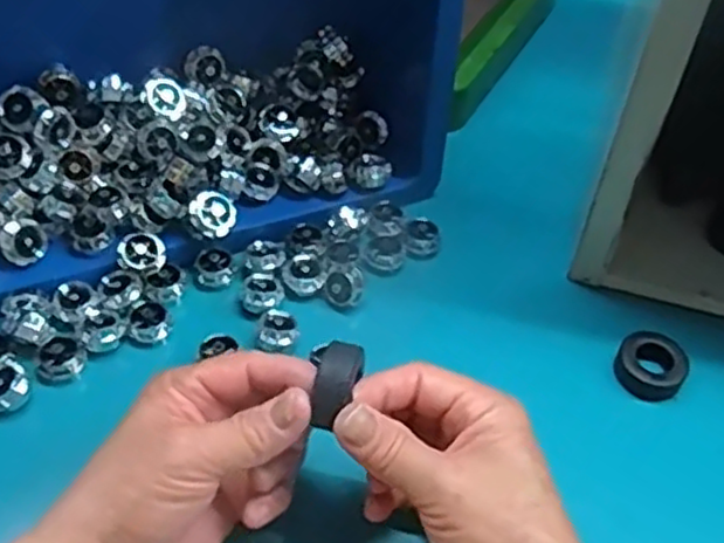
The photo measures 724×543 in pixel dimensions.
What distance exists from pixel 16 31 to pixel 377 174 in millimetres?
237

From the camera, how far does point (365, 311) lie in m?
0.497

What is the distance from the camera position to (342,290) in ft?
1.569

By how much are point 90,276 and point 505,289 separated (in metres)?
0.248

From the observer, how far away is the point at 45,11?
1.655 feet

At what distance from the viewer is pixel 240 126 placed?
0.518 metres

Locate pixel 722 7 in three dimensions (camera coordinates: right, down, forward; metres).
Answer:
(0.247, -0.181, 0.564)

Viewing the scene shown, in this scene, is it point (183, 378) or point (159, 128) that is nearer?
point (183, 378)

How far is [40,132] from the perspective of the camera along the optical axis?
1.507 ft

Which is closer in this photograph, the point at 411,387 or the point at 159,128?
the point at 411,387

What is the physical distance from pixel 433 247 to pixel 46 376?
238 millimetres

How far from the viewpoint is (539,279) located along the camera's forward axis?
20.63 inches

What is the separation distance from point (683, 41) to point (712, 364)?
0.646 feet

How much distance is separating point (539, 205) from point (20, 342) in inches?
13.41

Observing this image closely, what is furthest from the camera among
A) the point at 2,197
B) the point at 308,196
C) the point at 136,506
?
the point at 308,196

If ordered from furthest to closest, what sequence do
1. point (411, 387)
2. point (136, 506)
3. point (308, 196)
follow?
1. point (308, 196)
2. point (411, 387)
3. point (136, 506)

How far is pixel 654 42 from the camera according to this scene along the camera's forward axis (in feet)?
1.282

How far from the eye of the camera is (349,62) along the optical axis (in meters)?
0.563

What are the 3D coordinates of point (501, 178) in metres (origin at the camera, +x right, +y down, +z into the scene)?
(0.098, -0.066, 0.583)

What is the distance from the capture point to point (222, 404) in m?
0.352

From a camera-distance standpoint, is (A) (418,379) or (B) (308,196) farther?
(B) (308,196)

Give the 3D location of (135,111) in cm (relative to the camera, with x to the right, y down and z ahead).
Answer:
(-13.5, -9.5, 49.4)
